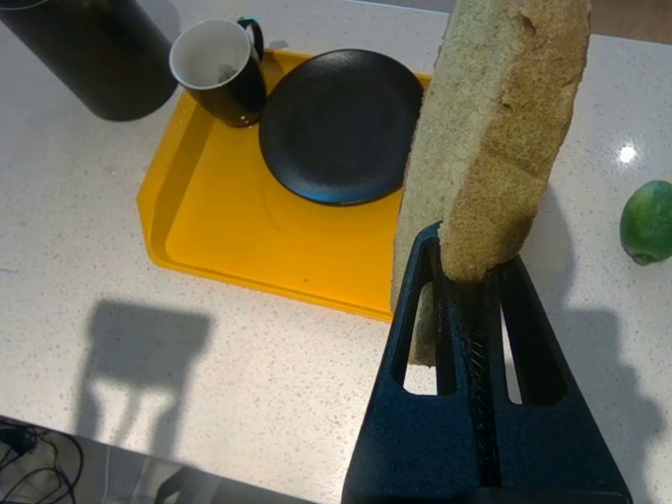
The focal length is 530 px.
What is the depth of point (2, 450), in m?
1.395
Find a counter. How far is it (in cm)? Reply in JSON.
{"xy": [8, 216], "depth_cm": 63.3}
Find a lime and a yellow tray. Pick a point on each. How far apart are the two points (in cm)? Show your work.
Lime: at (654, 221), depth ≈ 51.4 cm
Yellow tray: at (229, 234), depth ≈ 60.3 cm
Offset across the image ≈ 44.9 cm
Depth offset = 60.3 - 51.4 = 8.9 cm
Distance = sqrt(offset across the image^2 + depth offset^2) = sqrt(44.9^2 + 8.9^2) = 45.8 cm
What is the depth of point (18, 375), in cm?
57.2
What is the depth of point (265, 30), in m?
0.689
